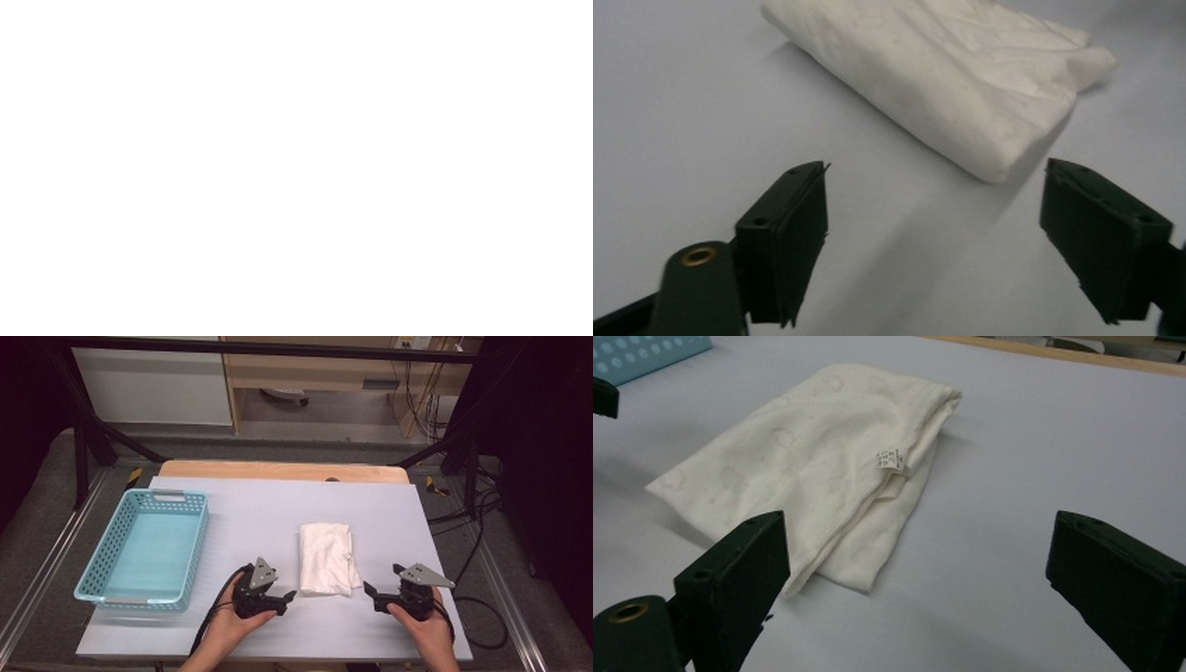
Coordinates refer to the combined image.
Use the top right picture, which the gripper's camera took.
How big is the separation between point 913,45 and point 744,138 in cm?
10.1

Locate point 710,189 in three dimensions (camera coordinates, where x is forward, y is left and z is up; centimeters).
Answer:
(16.3, 8.6, -1.0)

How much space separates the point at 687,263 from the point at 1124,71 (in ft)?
0.800

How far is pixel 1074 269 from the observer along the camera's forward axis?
85 millimetres

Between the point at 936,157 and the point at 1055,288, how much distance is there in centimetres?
7.8

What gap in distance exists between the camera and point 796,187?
82mm

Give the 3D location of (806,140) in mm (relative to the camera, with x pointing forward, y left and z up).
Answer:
(179, 43, 15)

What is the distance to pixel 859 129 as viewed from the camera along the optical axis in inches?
7.15

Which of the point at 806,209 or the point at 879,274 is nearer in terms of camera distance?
the point at 806,209

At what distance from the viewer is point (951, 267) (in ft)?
0.452

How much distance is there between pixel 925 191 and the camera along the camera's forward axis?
0.158m

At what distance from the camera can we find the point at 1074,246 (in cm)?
8.4

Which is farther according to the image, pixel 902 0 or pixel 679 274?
pixel 902 0

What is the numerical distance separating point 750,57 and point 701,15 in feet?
0.230

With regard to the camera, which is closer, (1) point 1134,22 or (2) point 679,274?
(2) point 679,274

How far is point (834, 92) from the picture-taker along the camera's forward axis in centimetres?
19.9

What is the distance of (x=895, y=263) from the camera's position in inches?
5.50
